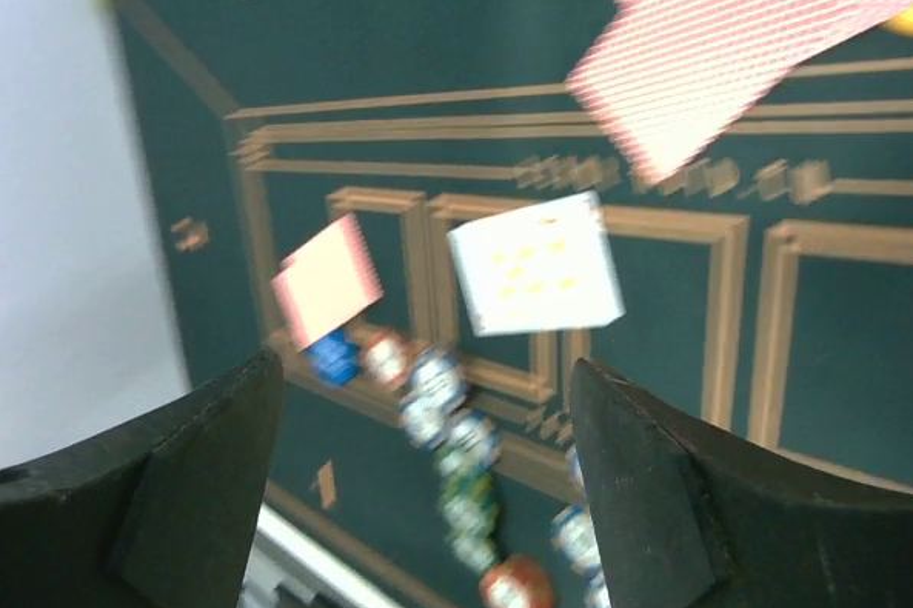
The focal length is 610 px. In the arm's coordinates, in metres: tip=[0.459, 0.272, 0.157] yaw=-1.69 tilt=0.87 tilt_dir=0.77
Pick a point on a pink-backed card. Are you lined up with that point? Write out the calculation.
Pink-backed card: pixel (327, 283)
Where the gripper would land if lowered straight down: (684, 238)
Offset right in the picture ≈ -0.256 m
Offset up in the picture ≈ -0.087 m
Picture right, in the arm's axes = (cos(yaw), sin(yaw)) = (cos(-1.69), sin(-1.69)) = (-0.119, -0.993)
Picture up, in the arm's axes = (-sin(yaw), cos(yaw)) = (0.993, -0.119)
Move = offset right · picture right + offset up · picture up = -0.256 · (-0.119, -0.993) + (-0.087) · (0.993, -0.119) = (-0.056, 0.265) m
New position = tip + move = (0.459, 0.272) + (-0.056, 0.265) = (0.403, 0.537) m
Distance to move = √((-0.056)² + 0.265²) = 0.271 m
Lined up (within 0.02 m)? 0.271 ≥ 0.02, so no
